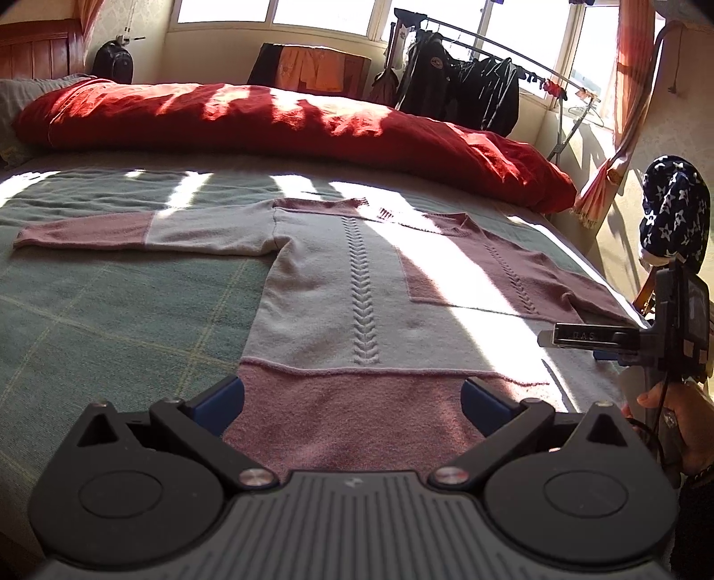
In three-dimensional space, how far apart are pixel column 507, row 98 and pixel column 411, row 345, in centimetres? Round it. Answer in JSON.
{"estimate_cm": 180}
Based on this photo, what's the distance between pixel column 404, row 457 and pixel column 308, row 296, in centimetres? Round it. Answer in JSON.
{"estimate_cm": 18}
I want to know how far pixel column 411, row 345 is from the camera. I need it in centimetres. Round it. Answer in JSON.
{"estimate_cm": 30}
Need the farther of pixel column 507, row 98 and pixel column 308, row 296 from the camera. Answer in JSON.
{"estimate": "pixel column 507, row 98"}
